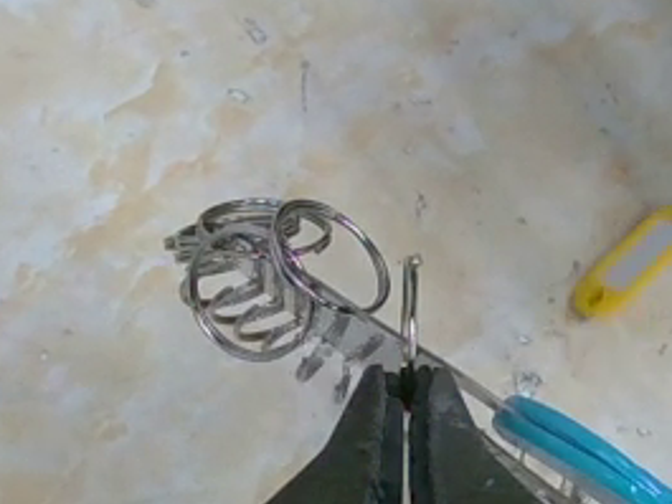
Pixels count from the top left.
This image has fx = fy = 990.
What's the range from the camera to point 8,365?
28cm.
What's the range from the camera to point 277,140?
32cm.
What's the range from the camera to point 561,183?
33cm.
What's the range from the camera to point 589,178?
33cm.
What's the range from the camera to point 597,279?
31cm.
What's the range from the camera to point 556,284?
31cm.
